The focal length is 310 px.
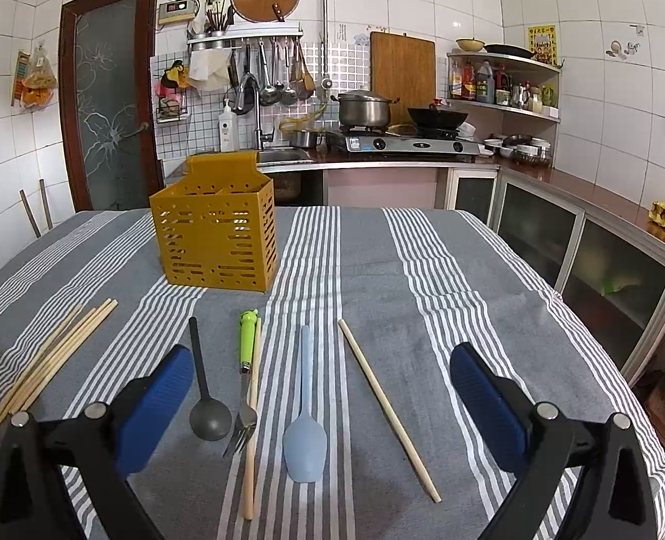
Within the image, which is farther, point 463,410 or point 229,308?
point 229,308

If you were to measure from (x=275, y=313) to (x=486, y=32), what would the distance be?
91.79 inches

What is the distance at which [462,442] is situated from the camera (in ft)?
0.666

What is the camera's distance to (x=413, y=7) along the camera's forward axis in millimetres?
1348

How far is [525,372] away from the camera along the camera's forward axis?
25.9 cm

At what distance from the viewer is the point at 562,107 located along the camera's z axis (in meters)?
1.300

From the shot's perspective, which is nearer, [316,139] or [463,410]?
[463,410]

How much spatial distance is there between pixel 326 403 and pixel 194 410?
11.3 centimetres

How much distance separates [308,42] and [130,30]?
1.015m

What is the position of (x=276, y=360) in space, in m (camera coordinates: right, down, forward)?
(-0.054, 0.088, 0.291)

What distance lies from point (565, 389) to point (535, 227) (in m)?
1.280

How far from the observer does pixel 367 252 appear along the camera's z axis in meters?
0.484

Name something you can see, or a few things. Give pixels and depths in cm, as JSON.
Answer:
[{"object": "perforated yellow utensil holder", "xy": [218, 240], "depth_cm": 36.3}, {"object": "dark spoon", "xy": [207, 408], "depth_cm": 23.1}]

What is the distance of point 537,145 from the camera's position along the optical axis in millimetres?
1467

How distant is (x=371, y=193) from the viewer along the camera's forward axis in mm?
1304

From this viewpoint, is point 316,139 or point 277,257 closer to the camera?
point 277,257

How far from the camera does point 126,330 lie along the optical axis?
309 mm

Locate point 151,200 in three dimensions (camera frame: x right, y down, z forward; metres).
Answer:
(-0.227, -0.086, 0.339)
